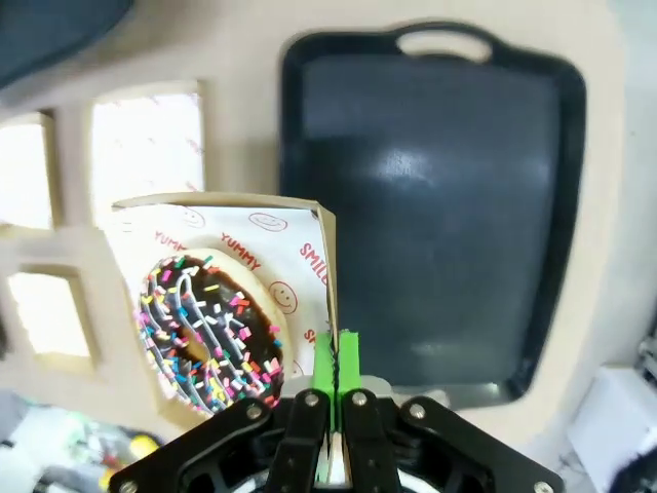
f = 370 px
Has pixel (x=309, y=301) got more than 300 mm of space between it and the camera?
no

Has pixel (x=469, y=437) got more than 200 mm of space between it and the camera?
no

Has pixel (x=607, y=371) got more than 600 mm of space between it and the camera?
yes

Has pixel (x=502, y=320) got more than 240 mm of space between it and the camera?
yes

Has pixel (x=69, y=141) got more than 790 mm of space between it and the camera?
no

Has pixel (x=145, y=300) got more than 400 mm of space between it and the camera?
no

